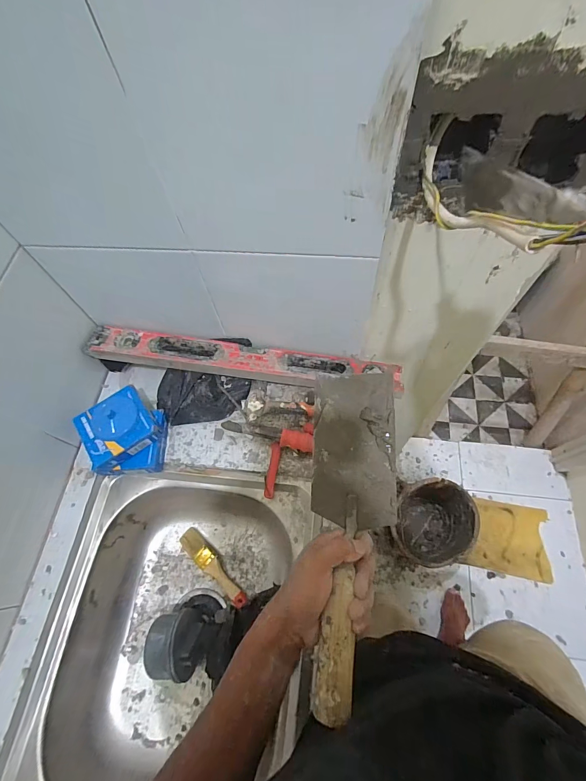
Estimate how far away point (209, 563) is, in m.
0.645
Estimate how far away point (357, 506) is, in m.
0.348
